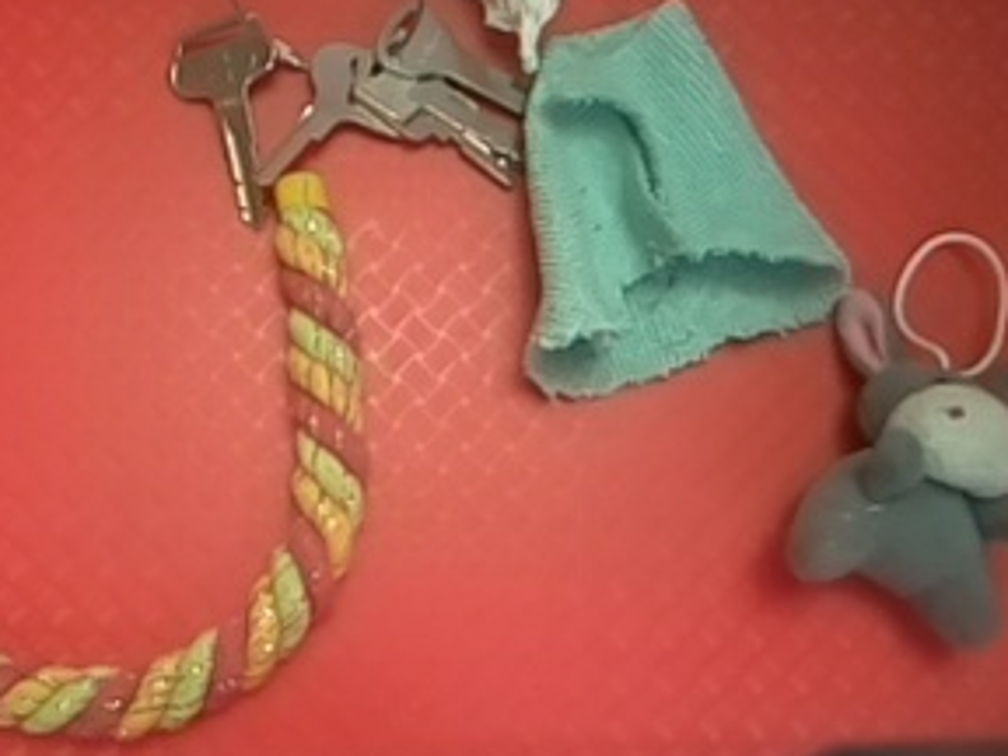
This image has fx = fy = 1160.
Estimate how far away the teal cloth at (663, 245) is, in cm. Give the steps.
Actual size ~ 8.7 cm
Endpoints: (593, 34), (701, 360)
Size in the image = sqrt((701 - 593)**2 + (360 - 34)**2) = 343 px
Distance = focal length * actual size / size in the image = 1160 * 8.7 / 343 = 29.4 cm
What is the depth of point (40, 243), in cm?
29.1
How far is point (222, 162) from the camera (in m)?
0.29
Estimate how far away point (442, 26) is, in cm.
29.4
